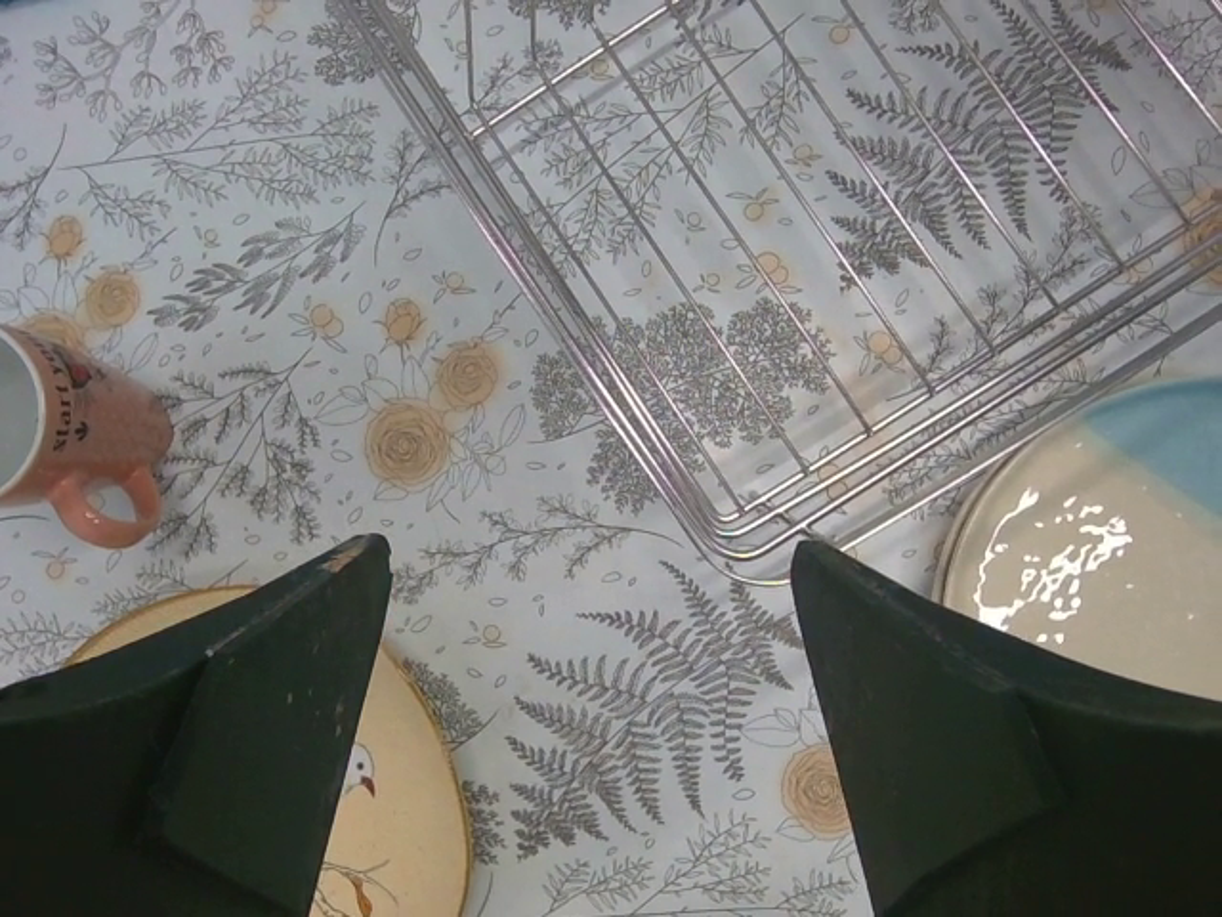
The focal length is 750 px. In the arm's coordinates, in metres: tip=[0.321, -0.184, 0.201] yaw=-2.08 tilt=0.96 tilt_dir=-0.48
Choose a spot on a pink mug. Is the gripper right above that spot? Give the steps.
Pink mug: pixel (83, 428)
Spot straight below the gripper: (615, 539)
Offset right in the picture ≈ -0.197 m
Offset up in the picture ≈ 0.041 m
Picture right, in the arm's axes = (cos(yaw), sin(yaw)) = (cos(-2.08), sin(-2.08)) = (-0.487, -0.873)
Picture up, in the arm's axes = (-sin(yaw), cos(yaw)) = (0.873, -0.487)
Move = offset right × picture right + offset up × picture up = -0.197 × (-0.487, -0.873) + 0.041 × (0.873, -0.487) = (0.132, 0.152) m
Goal = tip + move = (0.321, -0.184) + (0.132, 0.152) = (0.453, -0.032) m
Distance to move = √(0.132² + 0.152²) = 0.201 m
Lined up (within 0.02 m)? 0.201 ≥ 0.02, so no
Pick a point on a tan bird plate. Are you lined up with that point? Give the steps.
Tan bird plate: pixel (401, 835)
Spot straight below the gripper: (615, 539)
Offset right in the picture ≈ -0.092 m
Offset up in the picture ≈ -0.127 m
Picture right, in the arm's axes = (cos(yaw), sin(yaw)) = (cos(-2.08), sin(-2.08)) = (-0.487, -0.873)
Picture up, in the arm's axes = (-sin(yaw), cos(yaw)) = (0.873, -0.487)
Move = offset right × picture right + offset up × picture up = -0.092 × (-0.487, -0.873) + (-0.127) × (0.873, -0.487) = (-0.066, 0.142) m
Goal = tip + move = (0.321, -0.184) + (-0.066, 0.142) = (0.255, -0.042) m
Distance to move = √((-0.066)² + 0.142²) = 0.157 m
Lined up (within 0.02 m)? 0.157 ≥ 0.02, so no
